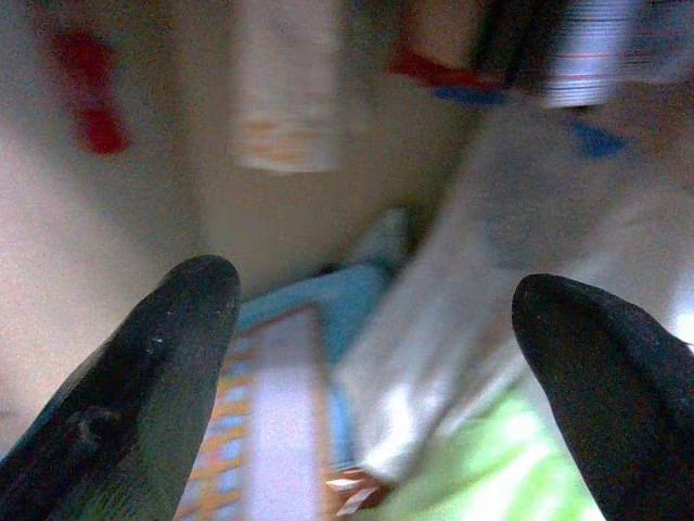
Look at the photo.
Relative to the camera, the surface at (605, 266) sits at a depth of 27 cm.
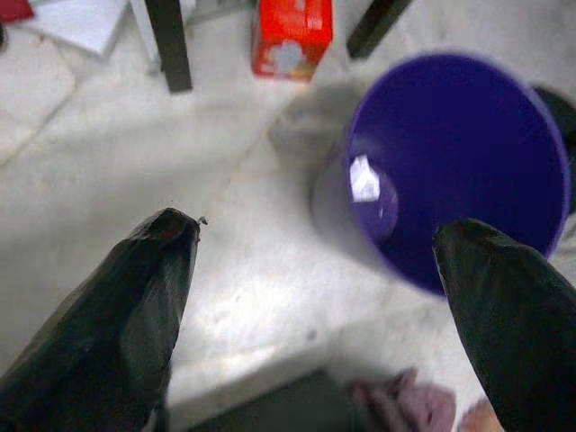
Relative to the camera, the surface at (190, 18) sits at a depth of 61 cm.
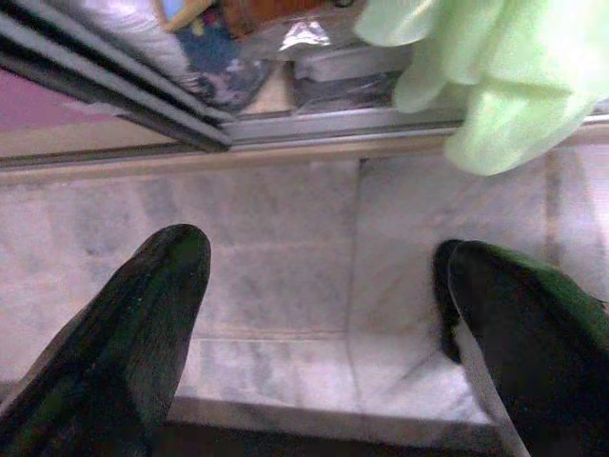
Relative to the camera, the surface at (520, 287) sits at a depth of 7 cm.
